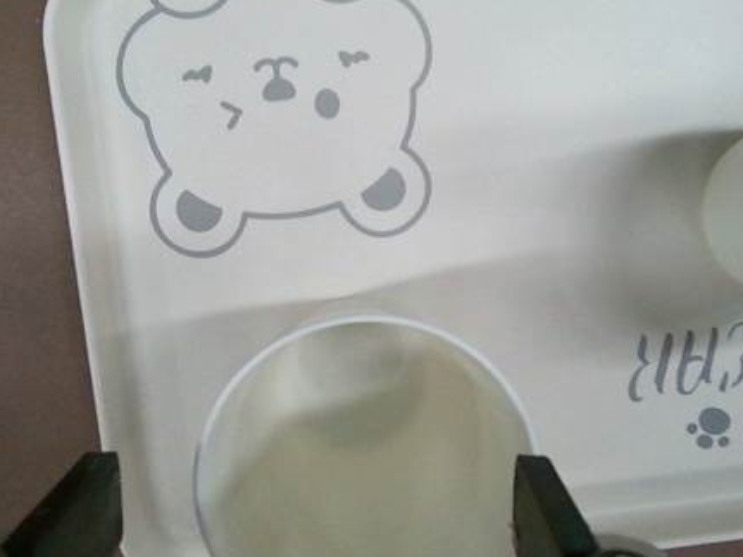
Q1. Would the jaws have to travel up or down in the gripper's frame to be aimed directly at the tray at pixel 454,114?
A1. Go up.

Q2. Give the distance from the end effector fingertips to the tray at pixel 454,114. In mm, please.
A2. About 127 millimetres.

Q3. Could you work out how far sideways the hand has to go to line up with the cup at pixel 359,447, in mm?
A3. About 10 millimetres right.

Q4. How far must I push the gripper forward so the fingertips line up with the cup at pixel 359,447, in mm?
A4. About 59 millimetres.

